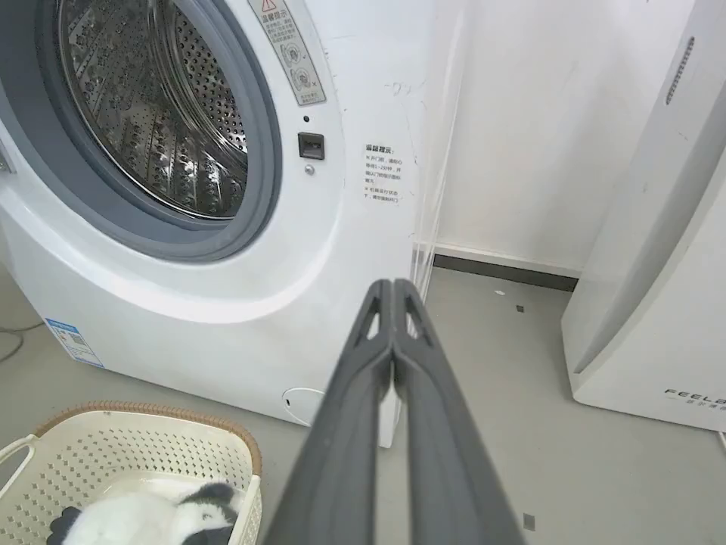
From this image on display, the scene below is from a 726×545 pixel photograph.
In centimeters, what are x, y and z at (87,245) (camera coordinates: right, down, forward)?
(-36.8, -3.6, 51.2)

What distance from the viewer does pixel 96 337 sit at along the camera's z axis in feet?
2.054

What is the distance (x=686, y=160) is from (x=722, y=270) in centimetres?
14.0

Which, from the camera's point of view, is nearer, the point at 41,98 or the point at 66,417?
the point at 41,98

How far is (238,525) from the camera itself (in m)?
0.382

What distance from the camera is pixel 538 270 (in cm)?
88.9

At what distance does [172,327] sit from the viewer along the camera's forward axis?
1.754 feet

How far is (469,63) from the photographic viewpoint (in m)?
0.683

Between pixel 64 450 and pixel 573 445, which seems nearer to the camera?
pixel 64 450

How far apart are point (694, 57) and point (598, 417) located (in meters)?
0.570

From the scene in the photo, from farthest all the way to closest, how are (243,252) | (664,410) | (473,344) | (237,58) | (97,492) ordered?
(473,344), (664,410), (97,492), (243,252), (237,58)

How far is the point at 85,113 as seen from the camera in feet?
1.630

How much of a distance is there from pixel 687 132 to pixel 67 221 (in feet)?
2.534

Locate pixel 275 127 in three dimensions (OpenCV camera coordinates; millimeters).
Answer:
(-77, -128, 332)

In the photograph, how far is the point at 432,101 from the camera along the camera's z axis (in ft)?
0.916

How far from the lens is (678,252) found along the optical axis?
1.398ft

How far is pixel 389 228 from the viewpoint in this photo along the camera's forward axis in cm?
33.1

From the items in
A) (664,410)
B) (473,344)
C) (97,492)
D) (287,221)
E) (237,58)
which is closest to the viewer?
(237,58)

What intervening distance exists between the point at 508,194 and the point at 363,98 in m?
0.627

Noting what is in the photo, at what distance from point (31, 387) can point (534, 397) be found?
93.2cm

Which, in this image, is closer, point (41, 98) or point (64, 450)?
point (41, 98)

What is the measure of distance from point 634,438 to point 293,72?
0.757 m

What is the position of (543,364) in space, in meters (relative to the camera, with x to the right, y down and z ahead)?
(0.367, 0.187, 0.737)
